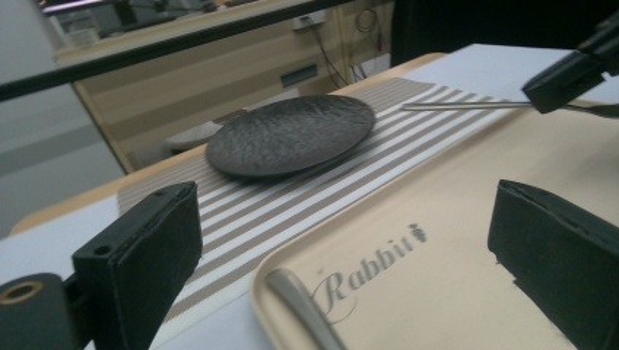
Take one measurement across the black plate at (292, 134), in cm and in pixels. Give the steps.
Actual size ≈ 20.0 cm
Edge pixels: (207, 158), (373, 113)
Size in pixels = sqrt((373 - 207)^2 + (158 - 113)^2) = 172 px
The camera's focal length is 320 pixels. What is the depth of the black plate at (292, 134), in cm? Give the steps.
Distance from the camera = focal length * actual size / size in pixels = 320 * 20.0 / 172 = 37.2 cm
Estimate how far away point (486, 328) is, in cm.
16.6
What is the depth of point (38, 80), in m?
0.85
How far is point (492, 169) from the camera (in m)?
0.28
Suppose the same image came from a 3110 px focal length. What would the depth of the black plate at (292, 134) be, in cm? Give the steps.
Distance from the camera = focal length * actual size / size in pixels = 3110 * 20.0 / 172 = 361.6 cm
